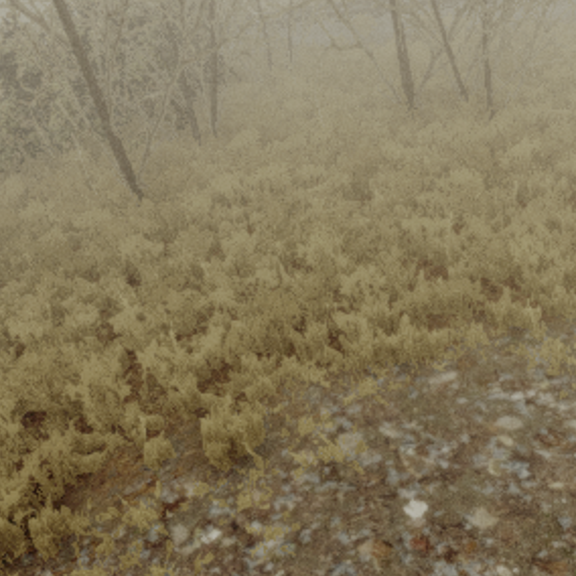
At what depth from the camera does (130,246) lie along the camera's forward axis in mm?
8180

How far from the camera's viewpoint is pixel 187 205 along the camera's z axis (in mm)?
9422

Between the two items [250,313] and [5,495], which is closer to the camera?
[5,495]

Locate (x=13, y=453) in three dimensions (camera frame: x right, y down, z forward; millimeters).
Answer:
(-2508, 1499, 6065)

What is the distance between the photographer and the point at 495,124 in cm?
1005

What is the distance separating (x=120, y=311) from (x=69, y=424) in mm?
1942

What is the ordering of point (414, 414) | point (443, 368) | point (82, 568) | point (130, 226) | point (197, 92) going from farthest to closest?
1. point (197, 92)
2. point (130, 226)
3. point (443, 368)
4. point (414, 414)
5. point (82, 568)

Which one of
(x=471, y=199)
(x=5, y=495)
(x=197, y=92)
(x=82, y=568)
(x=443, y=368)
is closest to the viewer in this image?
(x=82, y=568)

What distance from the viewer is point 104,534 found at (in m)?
5.00

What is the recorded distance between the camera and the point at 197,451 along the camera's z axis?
5.70 m

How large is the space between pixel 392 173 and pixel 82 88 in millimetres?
7360

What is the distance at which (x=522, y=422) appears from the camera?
5.20 m

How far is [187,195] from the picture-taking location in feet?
33.2

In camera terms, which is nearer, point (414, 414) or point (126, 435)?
point (414, 414)

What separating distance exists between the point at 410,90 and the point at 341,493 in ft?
26.0

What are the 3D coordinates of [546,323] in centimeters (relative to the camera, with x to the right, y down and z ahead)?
(248, 33, 617)

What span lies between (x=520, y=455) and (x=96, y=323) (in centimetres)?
504

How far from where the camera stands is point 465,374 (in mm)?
5811

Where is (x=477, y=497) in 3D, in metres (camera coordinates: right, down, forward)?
(1.36, 1.50, 4.69)

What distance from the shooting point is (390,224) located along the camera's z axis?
7.53m

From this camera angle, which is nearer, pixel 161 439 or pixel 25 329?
pixel 161 439

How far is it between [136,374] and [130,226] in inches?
121

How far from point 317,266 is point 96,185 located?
18.3ft
